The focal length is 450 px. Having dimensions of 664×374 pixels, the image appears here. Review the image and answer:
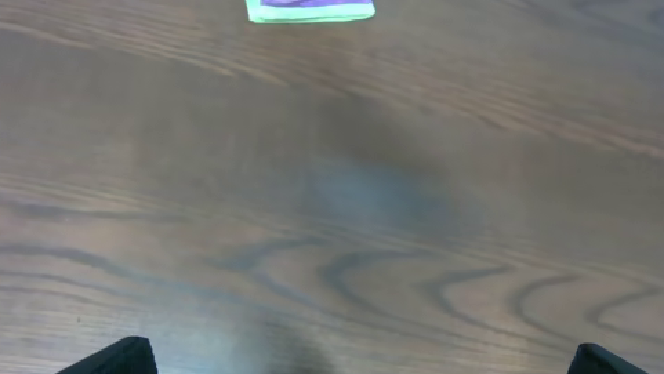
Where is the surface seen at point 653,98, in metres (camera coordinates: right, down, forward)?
(0.461, -0.127, 0.617)

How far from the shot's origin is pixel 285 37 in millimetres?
570

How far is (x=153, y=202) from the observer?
471 mm

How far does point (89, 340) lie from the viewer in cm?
41.5

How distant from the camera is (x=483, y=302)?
0.474 metres

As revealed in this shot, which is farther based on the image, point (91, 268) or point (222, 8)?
point (222, 8)

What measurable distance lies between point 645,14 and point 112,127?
2.552 ft

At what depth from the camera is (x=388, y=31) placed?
0.596m

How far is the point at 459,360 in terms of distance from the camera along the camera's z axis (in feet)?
1.472

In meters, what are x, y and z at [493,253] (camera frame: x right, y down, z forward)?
(0.184, 0.075, 0.497)

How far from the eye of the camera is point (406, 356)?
1.456 ft

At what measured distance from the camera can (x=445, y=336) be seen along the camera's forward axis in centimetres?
45.6

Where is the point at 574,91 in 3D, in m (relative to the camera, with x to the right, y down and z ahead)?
(0.334, -0.131, 0.601)

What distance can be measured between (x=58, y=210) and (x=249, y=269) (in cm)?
19.6

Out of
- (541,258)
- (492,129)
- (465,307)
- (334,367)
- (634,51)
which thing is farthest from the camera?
(634,51)

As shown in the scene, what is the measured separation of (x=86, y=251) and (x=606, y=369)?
46.7 cm

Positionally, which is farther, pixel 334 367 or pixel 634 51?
pixel 634 51

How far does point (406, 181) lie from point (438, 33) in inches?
8.95

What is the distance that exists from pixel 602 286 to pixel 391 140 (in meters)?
0.301

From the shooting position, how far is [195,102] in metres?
0.519

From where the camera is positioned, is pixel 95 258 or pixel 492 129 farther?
pixel 492 129

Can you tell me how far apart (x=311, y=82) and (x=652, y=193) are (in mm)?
461

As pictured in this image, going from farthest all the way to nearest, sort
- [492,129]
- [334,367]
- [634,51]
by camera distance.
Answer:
[634,51] > [492,129] > [334,367]
